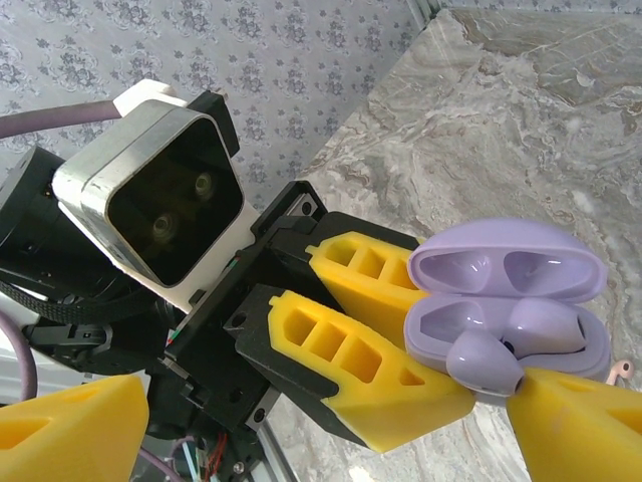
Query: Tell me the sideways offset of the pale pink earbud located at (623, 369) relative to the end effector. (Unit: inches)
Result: 10.2in right.
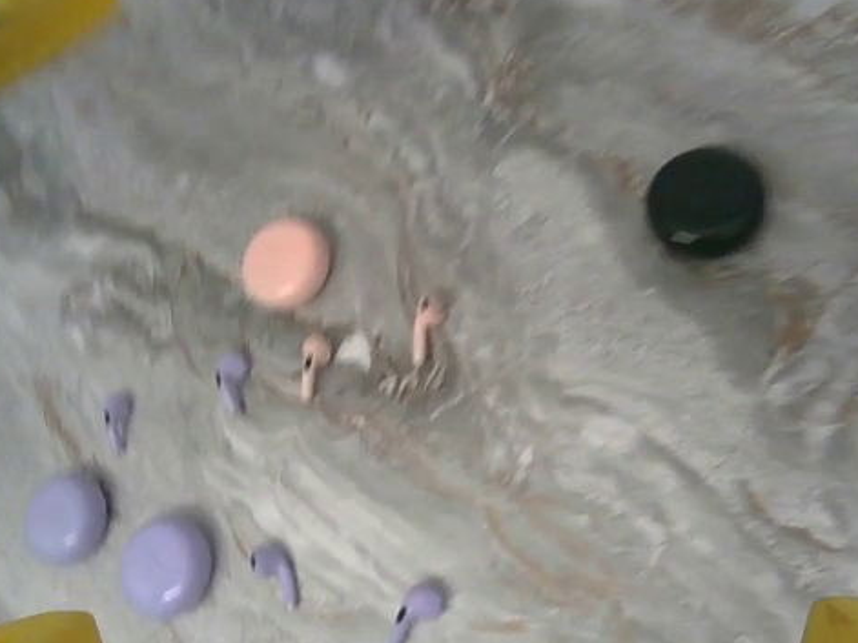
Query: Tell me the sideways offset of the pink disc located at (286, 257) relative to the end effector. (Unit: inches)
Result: 3.2in left.
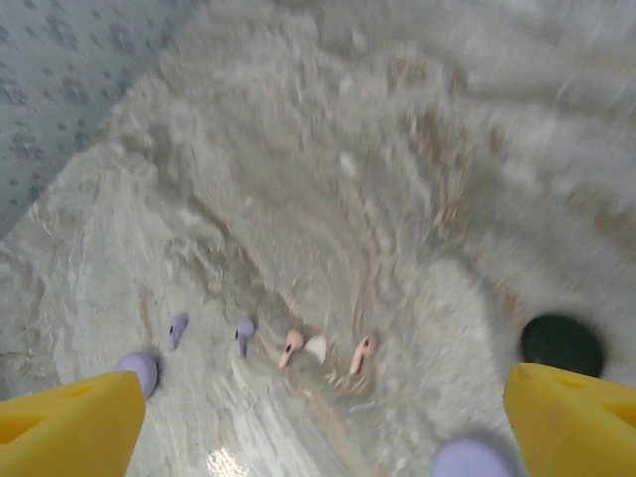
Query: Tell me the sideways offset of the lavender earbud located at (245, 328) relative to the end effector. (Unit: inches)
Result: 2.6in left.
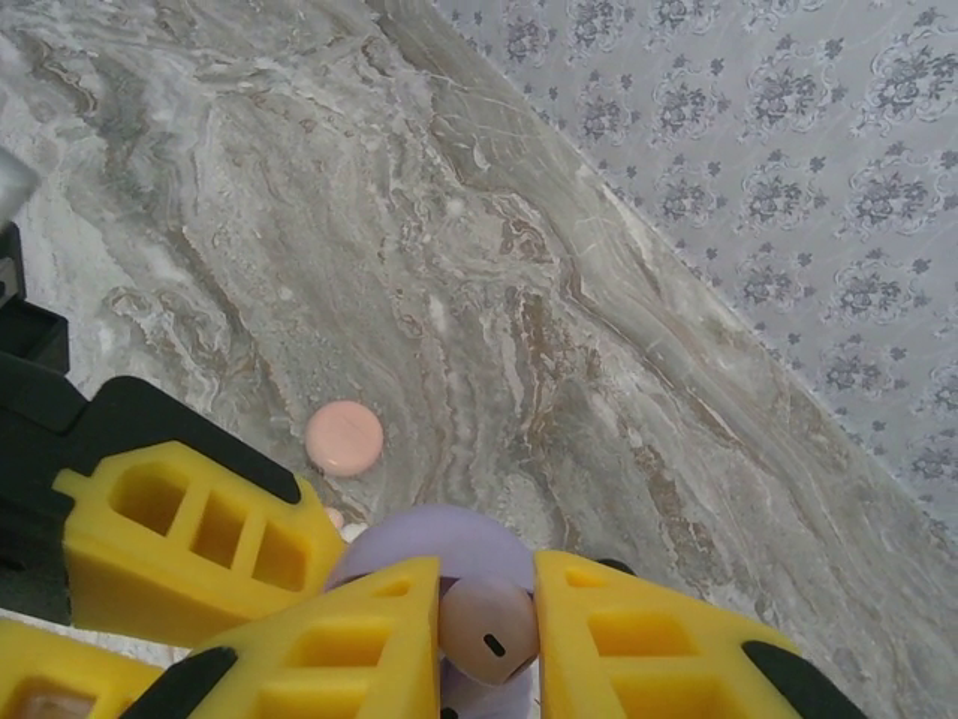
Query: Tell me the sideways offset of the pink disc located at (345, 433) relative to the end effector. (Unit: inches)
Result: 3.4in left.
